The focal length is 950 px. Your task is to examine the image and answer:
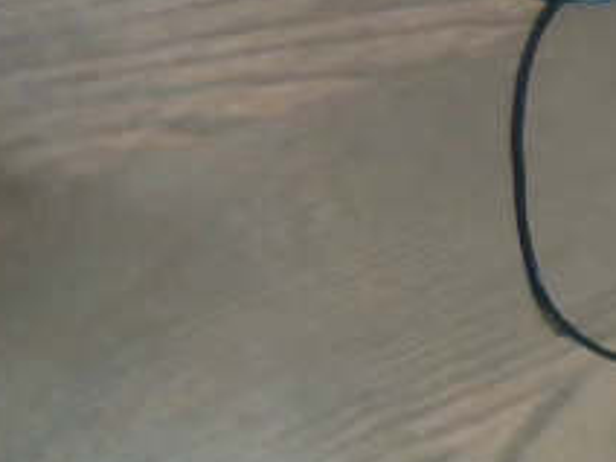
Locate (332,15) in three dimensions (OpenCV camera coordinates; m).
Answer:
(0.015, -0.107, 0.499)

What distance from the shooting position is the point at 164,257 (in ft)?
1.411

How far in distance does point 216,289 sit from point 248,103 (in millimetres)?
95

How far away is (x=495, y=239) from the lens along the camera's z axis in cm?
47.3

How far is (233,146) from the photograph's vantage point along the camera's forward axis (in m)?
0.459

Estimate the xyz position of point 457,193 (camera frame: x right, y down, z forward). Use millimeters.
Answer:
(76, -19, 478)

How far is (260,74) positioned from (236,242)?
88 millimetres

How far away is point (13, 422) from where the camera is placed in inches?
15.37

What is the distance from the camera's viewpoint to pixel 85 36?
463mm

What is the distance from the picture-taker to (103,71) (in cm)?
45.8

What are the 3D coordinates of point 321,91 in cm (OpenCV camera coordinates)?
(0.9, -6.7, 48.1)

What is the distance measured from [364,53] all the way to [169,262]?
151 millimetres

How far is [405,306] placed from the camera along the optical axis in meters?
0.447

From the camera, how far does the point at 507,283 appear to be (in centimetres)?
46.4

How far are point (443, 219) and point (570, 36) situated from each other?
0.484 feet

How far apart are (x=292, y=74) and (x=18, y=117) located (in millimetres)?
125

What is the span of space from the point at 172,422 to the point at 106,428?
0.026 m

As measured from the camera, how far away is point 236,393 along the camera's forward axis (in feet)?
1.357
